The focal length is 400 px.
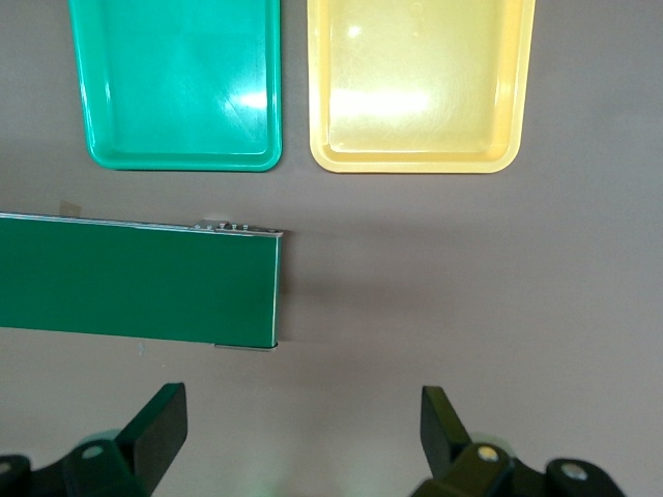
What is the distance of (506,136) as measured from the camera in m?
0.507

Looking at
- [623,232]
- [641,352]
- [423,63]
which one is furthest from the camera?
[641,352]

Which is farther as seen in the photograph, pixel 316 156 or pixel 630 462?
pixel 630 462

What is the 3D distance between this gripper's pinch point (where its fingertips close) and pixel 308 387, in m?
0.475

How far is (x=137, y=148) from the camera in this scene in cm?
53.7

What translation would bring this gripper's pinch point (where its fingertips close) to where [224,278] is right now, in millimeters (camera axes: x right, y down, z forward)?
(-128, -24, 343)

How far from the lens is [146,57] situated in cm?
51.0

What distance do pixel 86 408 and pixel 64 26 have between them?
0.552 metres

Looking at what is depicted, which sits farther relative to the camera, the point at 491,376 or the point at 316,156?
the point at 491,376

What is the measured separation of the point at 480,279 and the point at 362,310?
173mm

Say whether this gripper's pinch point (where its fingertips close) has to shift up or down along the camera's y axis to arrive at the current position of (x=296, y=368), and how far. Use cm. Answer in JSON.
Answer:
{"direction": "down", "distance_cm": 11.9}

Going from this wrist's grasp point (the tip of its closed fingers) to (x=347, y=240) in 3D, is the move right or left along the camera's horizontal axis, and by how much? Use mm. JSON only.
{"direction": "right", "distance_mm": 29}

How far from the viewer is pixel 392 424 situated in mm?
625

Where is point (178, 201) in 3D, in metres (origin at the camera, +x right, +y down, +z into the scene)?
(-0.214, -0.067, 0.552)

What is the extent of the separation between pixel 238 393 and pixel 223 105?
0.424 meters

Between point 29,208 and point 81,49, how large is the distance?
233mm

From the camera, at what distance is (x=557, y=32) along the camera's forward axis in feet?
1.612

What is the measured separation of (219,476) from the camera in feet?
2.149

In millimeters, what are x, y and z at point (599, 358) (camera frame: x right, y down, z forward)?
(395, 162, 592)

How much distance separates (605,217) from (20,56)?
0.802 metres

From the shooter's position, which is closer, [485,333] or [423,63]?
[423,63]

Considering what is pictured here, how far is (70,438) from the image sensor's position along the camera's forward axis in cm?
64.3

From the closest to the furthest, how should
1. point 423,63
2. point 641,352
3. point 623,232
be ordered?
point 423,63
point 623,232
point 641,352

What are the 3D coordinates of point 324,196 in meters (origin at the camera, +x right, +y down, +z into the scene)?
(-0.013, -0.073, 0.545)

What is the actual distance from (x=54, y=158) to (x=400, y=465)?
2.253ft

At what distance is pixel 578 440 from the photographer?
625 millimetres

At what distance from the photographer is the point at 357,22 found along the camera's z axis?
494mm
